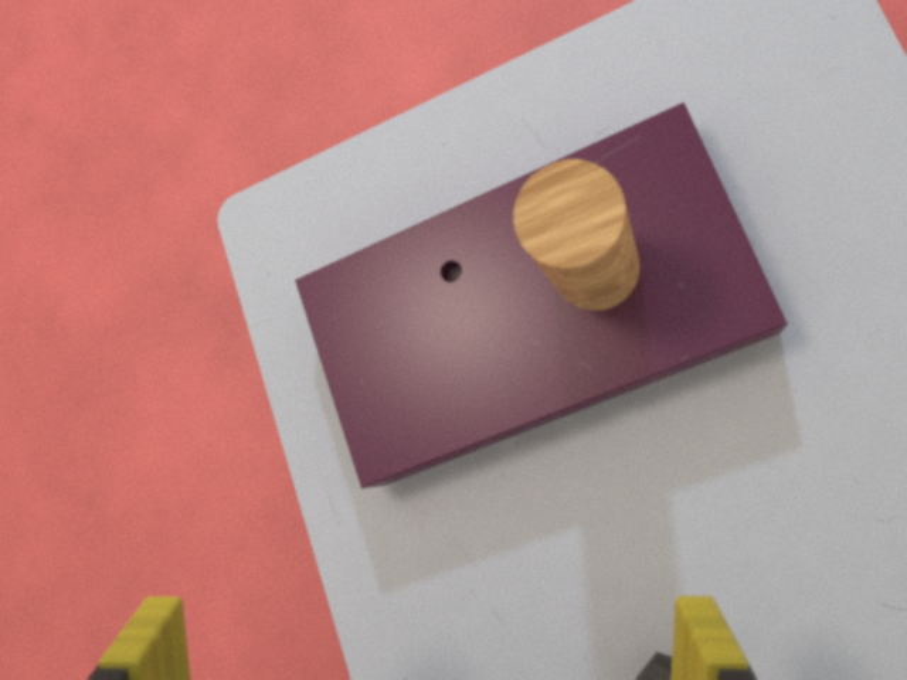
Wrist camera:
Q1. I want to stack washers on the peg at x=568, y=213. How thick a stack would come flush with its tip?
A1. approx. 52 millimeters

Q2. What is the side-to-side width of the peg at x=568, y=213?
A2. approx. 23 millimeters

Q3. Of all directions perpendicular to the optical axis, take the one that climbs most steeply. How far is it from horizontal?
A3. approx. 18 deg

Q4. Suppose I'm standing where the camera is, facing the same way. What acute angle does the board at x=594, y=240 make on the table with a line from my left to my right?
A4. approx. 20 deg

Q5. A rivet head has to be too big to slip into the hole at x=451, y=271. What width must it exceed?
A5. approx. 7 millimeters

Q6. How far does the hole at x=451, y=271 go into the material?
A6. approx. 8 millimeters

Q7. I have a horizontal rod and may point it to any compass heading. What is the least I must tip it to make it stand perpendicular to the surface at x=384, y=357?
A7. approx. 90 deg

